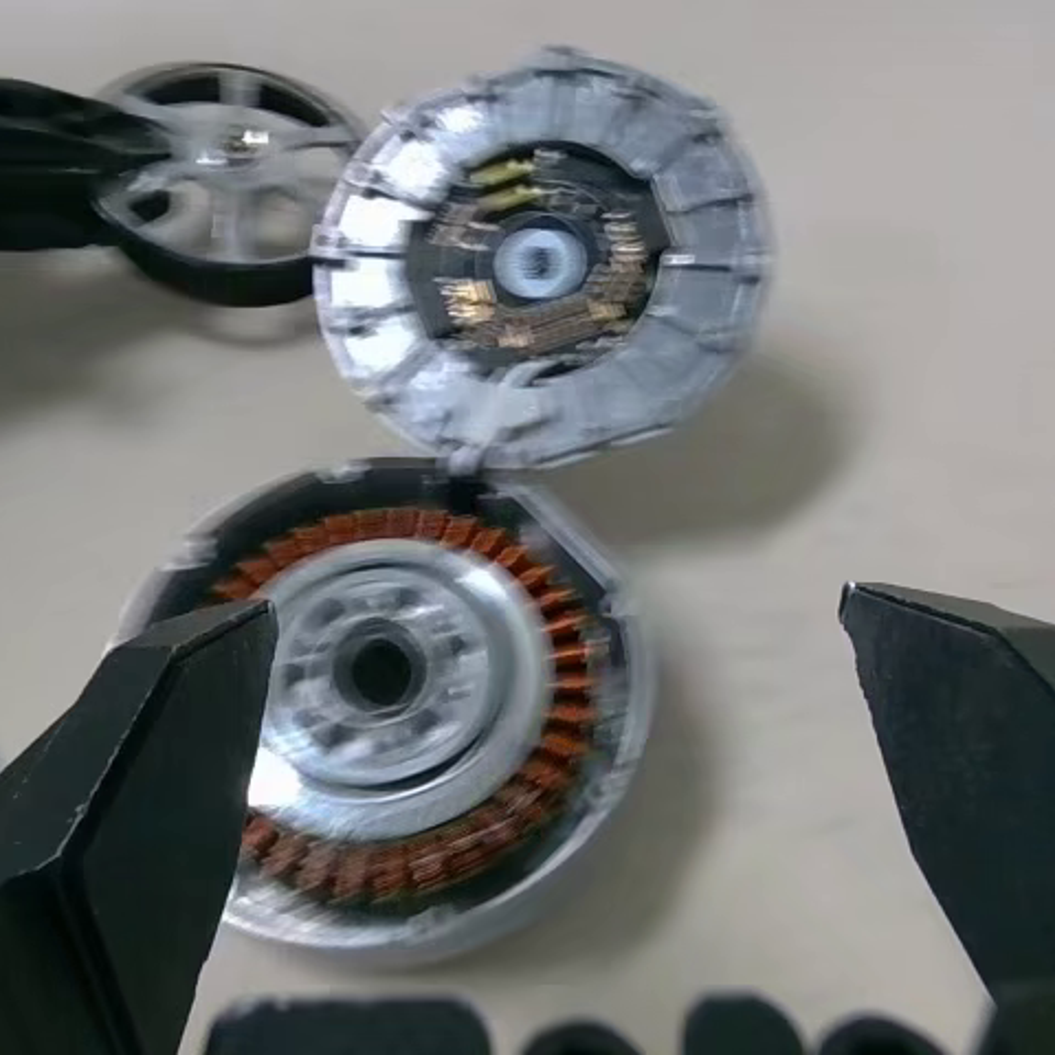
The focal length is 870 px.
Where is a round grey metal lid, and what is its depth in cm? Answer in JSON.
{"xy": [541, 251], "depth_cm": 18.3}
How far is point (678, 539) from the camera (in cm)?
19.3
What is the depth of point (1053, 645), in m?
0.073
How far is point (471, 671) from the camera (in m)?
0.150
